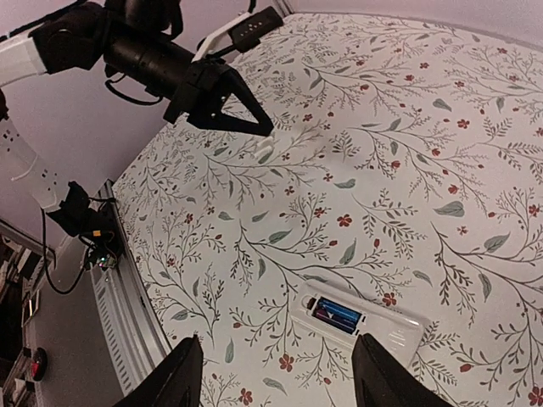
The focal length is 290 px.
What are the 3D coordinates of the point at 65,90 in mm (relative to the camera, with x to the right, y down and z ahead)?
(-506, -274, 545)

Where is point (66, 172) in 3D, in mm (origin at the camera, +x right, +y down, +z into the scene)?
(-553, -80, 638)

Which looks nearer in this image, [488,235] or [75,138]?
[488,235]

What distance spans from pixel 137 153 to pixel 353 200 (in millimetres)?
632

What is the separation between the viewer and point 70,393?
38.6 centimetres

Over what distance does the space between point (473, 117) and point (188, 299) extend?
45.1cm

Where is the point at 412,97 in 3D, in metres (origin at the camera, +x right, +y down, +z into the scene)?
(0.199, -0.149, 0.362)

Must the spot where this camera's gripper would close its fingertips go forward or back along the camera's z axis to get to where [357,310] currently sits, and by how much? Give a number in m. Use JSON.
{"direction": "forward", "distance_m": 0.151}

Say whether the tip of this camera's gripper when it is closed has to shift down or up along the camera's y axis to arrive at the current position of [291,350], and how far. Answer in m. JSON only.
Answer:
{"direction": "down", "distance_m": 0.101}

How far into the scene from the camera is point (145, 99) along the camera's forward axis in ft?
2.235

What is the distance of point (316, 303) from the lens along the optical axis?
0.268 m

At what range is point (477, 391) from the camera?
16.9 cm

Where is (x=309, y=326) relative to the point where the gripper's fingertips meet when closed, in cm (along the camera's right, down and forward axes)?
(3.4, 6.9, 17.1)

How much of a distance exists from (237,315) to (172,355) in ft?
0.862

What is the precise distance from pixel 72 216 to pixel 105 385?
12.32 inches

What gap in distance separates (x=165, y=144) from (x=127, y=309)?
15.01 inches

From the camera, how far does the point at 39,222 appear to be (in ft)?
2.063

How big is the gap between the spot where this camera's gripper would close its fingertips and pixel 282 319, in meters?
0.217

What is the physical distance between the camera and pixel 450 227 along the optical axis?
257 millimetres

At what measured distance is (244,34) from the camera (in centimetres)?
24.3

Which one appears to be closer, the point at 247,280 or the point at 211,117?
the point at 211,117

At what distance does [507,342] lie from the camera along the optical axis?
175mm

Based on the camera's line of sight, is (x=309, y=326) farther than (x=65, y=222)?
No

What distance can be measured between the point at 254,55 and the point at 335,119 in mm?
381

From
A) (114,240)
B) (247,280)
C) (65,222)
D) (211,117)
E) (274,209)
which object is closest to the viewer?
(211,117)

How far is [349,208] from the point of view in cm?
32.8

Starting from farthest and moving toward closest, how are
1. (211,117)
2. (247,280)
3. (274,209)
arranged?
1. (274,209)
2. (247,280)
3. (211,117)
